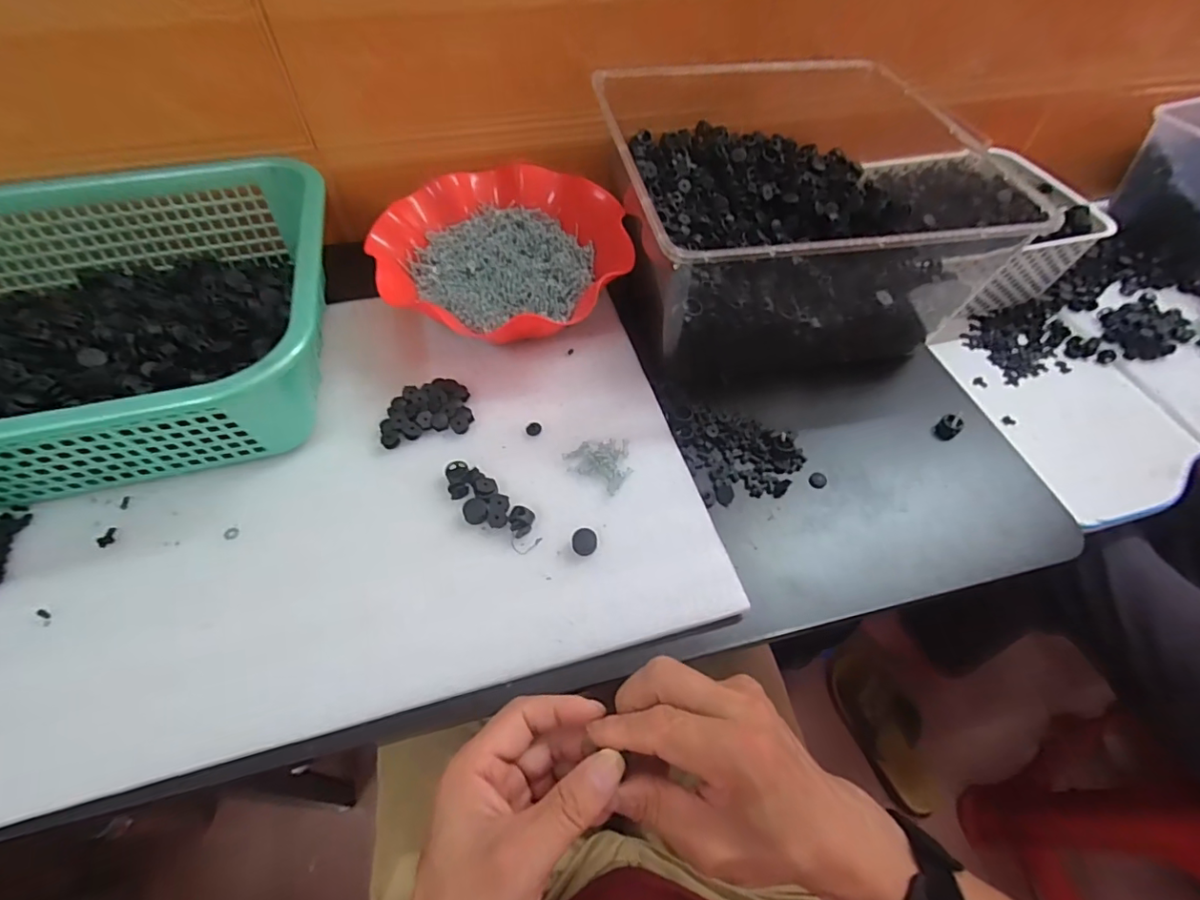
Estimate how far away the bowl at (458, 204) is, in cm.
49.5
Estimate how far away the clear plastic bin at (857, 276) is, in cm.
48.8
